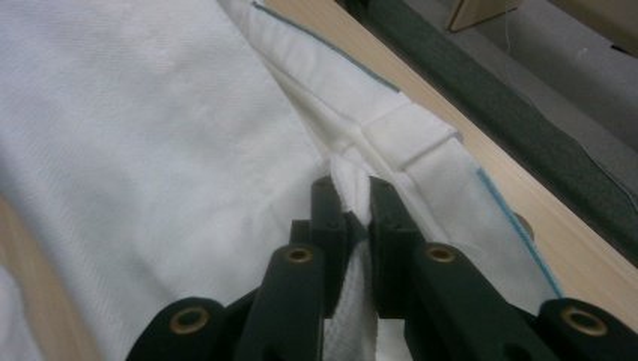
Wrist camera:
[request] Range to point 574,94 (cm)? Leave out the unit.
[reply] 151
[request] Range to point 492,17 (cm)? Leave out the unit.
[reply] 172
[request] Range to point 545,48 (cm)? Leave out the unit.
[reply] 166
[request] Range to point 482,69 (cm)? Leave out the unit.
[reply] 152
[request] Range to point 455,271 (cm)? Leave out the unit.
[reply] 6
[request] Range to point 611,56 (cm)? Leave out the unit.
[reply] 169
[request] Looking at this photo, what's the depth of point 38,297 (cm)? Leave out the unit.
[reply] 28
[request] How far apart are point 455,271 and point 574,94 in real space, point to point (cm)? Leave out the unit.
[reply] 191
